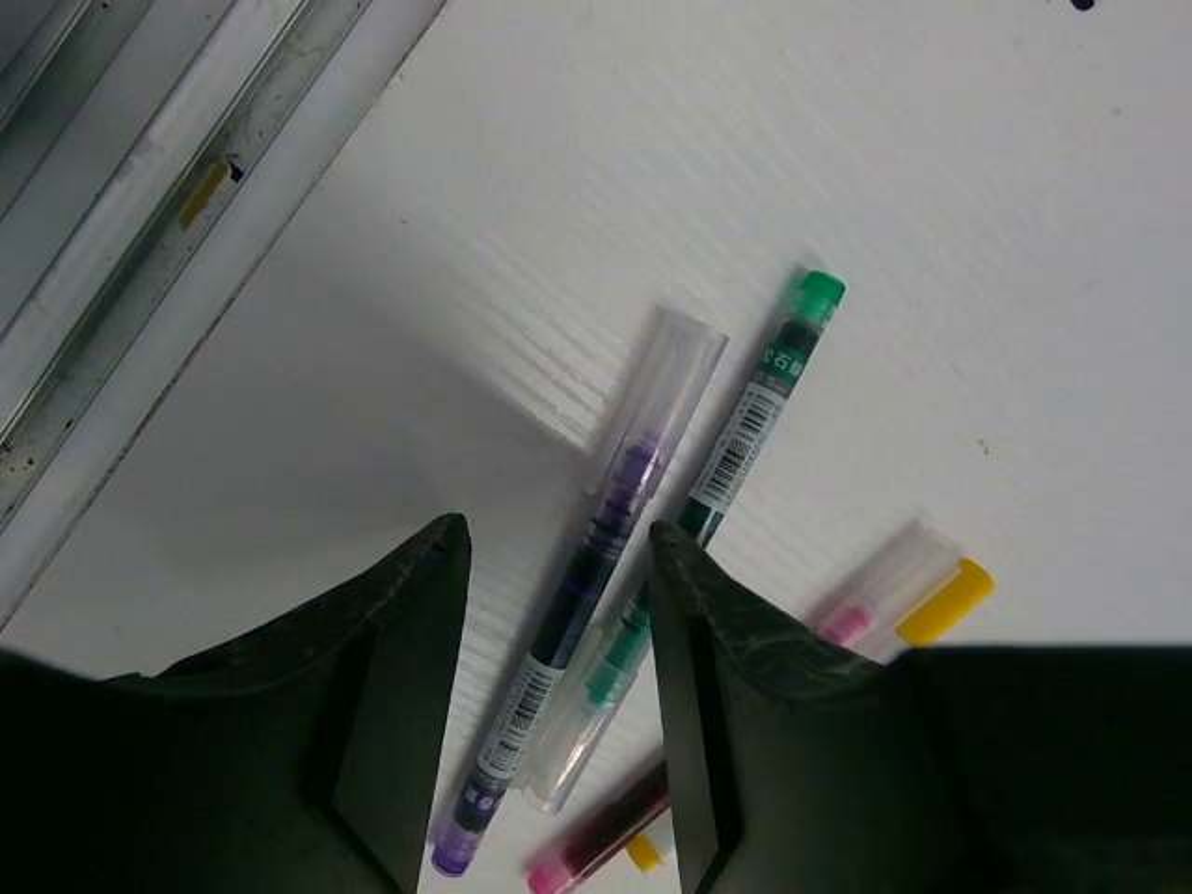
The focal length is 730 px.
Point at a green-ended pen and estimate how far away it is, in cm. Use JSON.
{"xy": [568, 740], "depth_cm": 17.6}
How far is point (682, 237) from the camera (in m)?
0.156
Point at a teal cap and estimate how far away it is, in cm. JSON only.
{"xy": [812, 298], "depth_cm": 16.3}
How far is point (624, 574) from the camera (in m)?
0.172
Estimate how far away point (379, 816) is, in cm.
9.4
